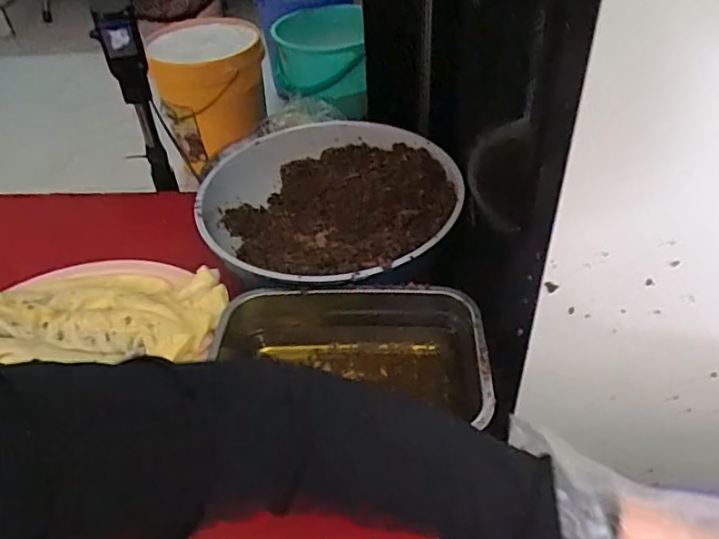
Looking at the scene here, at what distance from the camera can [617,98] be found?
1.012 ft

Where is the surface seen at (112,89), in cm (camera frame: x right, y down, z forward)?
(-37.1, -27.0, 88.7)

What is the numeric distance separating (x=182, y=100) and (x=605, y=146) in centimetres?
117.4

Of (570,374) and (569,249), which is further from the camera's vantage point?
(570,374)

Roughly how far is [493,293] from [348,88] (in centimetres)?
100.1

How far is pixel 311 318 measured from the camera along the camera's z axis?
1.696ft

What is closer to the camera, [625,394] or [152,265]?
[625,394]

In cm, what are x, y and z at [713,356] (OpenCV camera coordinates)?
(27.1, 6.6, 45.2)

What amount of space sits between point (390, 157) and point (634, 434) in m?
0.366

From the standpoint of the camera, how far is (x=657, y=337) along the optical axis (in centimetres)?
43.7

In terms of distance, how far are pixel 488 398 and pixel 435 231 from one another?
0.593ft

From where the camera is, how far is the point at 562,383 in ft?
1.540

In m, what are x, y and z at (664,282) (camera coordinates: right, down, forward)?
(0.208, 0.009, 0.403)

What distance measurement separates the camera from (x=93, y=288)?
57.8cm

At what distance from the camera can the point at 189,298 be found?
552mm

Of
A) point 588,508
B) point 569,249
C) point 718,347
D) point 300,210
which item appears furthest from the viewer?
point 300,210

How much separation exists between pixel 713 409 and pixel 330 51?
1089 mm

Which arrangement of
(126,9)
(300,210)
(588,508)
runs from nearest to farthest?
(588,508) < (300,210) < (126,9)

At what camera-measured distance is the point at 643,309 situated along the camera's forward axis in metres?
0.418

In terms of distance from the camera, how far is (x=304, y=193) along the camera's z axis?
2.233 feet

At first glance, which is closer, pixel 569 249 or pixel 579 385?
pixel 569 249

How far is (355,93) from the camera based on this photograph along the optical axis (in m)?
1.411

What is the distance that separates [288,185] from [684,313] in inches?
17.22
